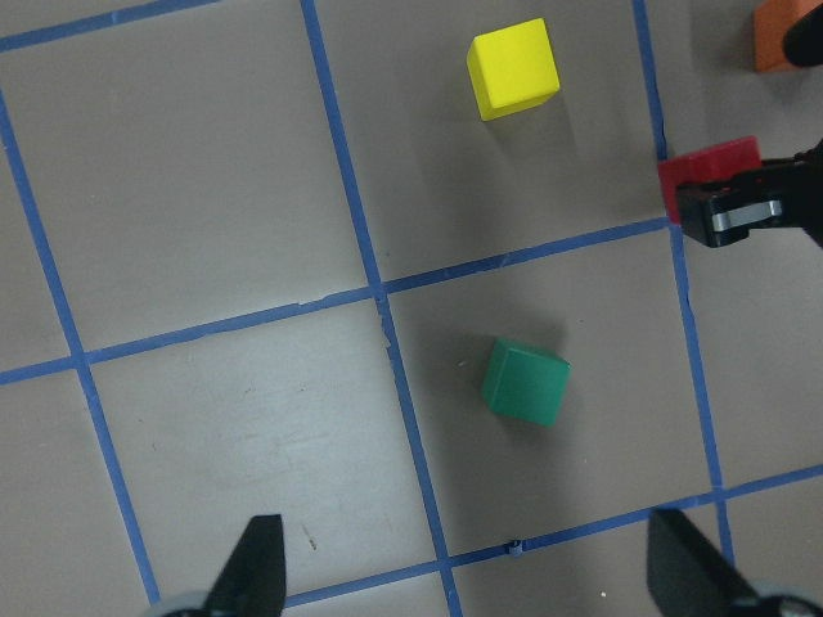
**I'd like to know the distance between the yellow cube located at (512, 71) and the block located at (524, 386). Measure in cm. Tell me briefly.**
Looks like 22.1cm.

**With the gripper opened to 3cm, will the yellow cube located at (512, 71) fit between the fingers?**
No

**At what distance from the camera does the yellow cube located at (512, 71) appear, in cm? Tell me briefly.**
40.6cm, roughly.

